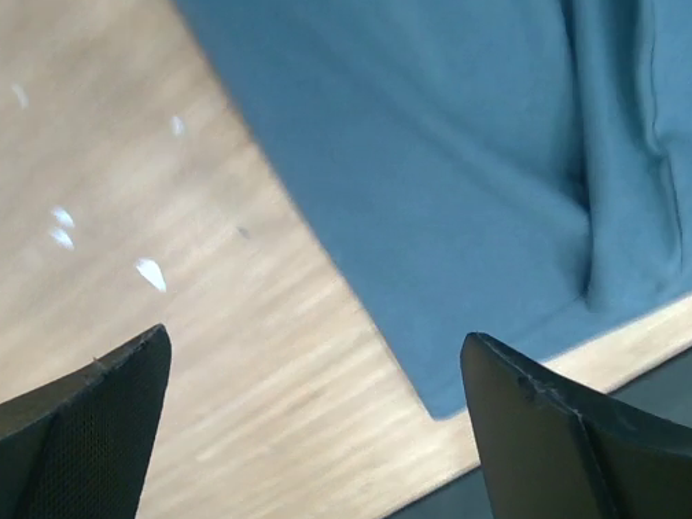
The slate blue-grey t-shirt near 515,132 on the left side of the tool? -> no
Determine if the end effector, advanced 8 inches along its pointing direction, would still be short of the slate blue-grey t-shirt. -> no
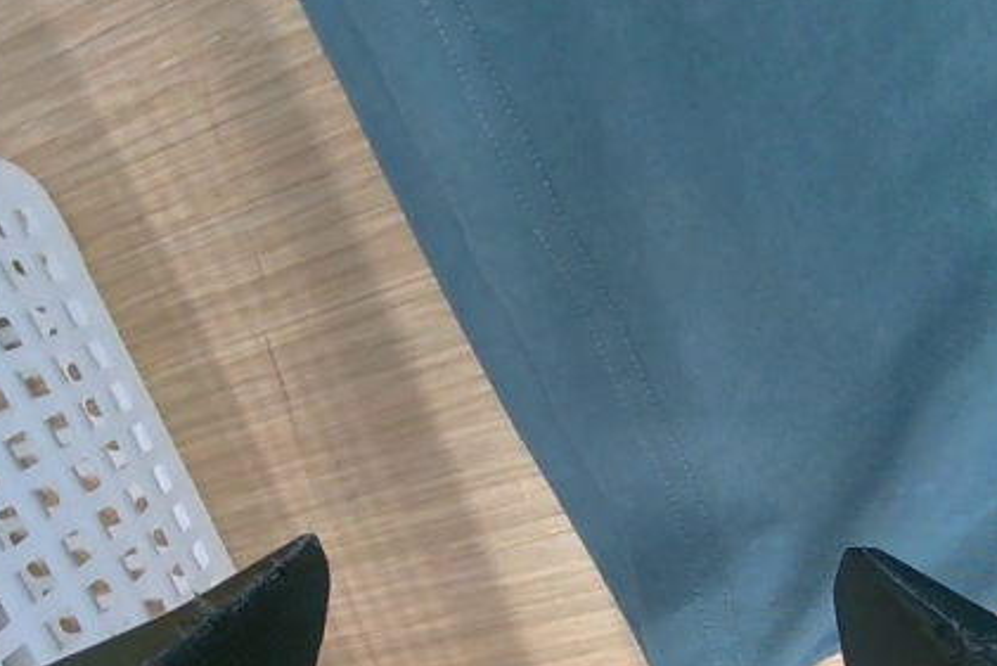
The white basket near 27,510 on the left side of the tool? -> yes
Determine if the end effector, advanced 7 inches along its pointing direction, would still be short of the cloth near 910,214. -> no
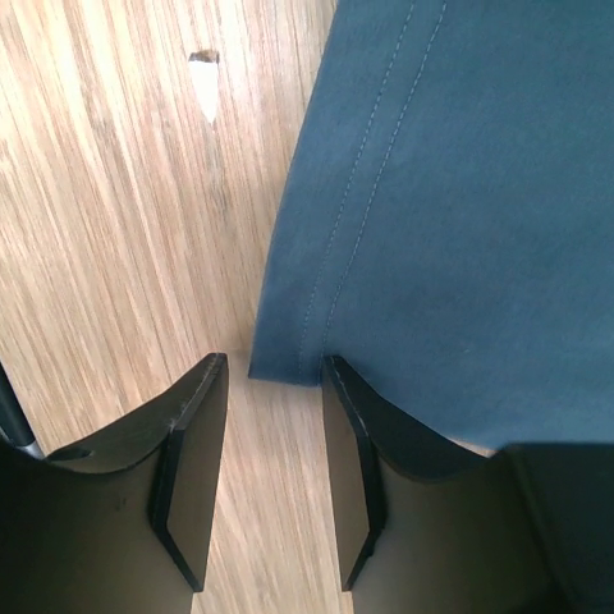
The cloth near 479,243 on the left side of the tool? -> no
